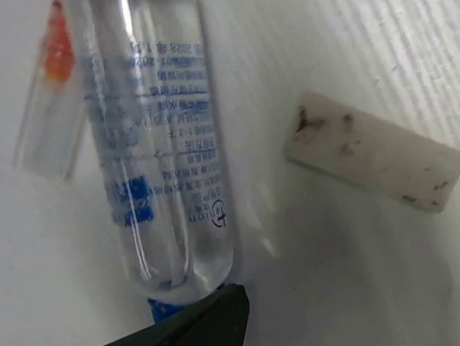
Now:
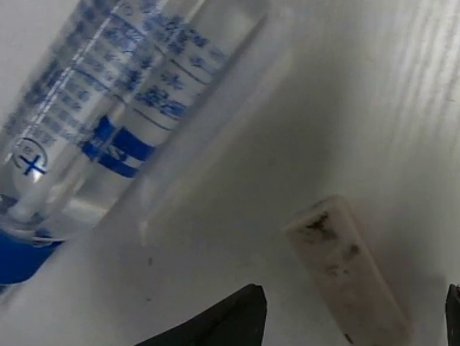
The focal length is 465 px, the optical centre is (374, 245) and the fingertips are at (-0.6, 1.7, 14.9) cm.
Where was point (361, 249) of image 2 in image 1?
[352, 115]
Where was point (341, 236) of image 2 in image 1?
[327, 117]
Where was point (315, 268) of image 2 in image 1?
[331, 161]
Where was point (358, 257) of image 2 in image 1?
[357, 123]
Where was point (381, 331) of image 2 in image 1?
[429, 170]
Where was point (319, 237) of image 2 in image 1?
[313, 131]
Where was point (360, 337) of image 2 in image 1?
[417, 188]
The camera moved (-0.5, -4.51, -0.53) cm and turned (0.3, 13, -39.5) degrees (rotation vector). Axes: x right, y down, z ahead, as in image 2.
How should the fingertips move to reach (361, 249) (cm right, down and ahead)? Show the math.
In image 1: (352, 115)
Lens distortion: small
Without the rotation = (352, 115) rotated by (-0.3, -13, 39.5) degrees = (342, 96)
Disparity in y = 96 - 249 = -153 px
Pixels from centre = 96 - 245 = -149 px
Depth = (focal length * move down - pixels from centre * move ahead) / disparity = (465 * (-4.51) - (-149) * (-0.53)) / (-153) = (-2097.15 - 78.97) / (-153) = -2176.12 / (-153) = 14.2 cm
Right of the camera = (x - centre x) * depth / focal length = (361 - 374) * 14.2 / 465 = -0.4 cm
Down from the camera = (y - centre y) * depth / focal length = (249 - 245) * 14.2 / 465 = 0.1 cm
Offset = (right, down, depth) - fingertips = (-0.4, 0.1, 14.2) - (-0.6, 1.7, 14.9) = (0.2, -1.6, -0.7) cm
Between the fingers? maybe
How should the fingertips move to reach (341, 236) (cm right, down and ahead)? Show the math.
In image 1: (327, 117)
Lens distortion: small
Without the rotation = (327, 117) rotated by (-0.3, -13, 39.5) degrees = (321, 80)
Disparity in y = 80 - 236 = -156 px
Pixels from centre = 80 - 245 = -165 px
Depth = (focal length * move down - pixels from centre * move ahead) / disparity = (465 * (-4.51) - (-165) * (-0.53)) / (-156) = (-2097.15 - 87.45) / (-156) = -2184.6 / (-156) = 14.0 cm
Right of the camera = (x - centre x) * depth / focal length = (341 - 374) * 14.0 / 465 = -1.0 cm
Down from the camera = (y - centre y) * depth / focal length = (236 - 245) * 14.0 / 465 = -0.3 cm
Offset = (right, down, depth) - fingertips = (-1.0, -0.3, 14.0) - (-0.6, 1.7, 14.9) = (-0.4, -2.0, -0.9) cm
Between the fingers? no
